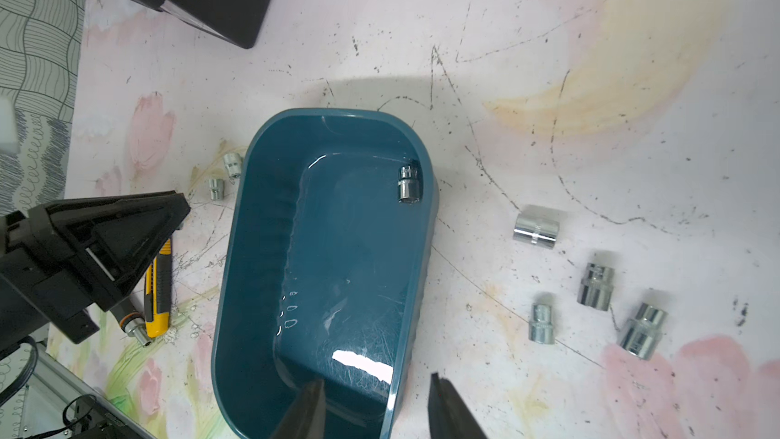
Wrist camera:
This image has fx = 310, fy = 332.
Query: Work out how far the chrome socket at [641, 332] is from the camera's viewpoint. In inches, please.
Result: 7.1 in
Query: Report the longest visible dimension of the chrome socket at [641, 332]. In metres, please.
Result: 0.029 m
